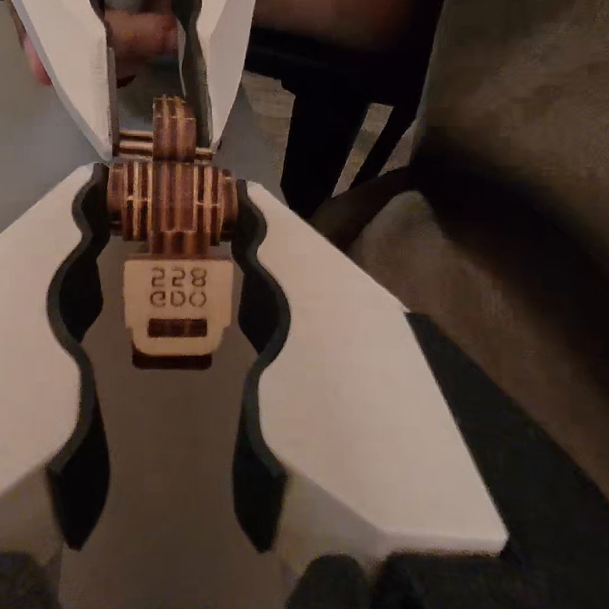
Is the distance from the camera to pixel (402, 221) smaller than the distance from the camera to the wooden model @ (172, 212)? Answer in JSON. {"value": false}
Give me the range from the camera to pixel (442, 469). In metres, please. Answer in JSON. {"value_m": 0.077}
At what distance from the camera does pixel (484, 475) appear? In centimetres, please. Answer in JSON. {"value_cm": 7.8}
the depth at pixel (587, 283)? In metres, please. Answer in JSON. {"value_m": 0.217}
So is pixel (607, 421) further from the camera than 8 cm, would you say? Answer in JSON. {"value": true}
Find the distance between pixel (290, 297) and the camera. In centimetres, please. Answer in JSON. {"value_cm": 9.8}
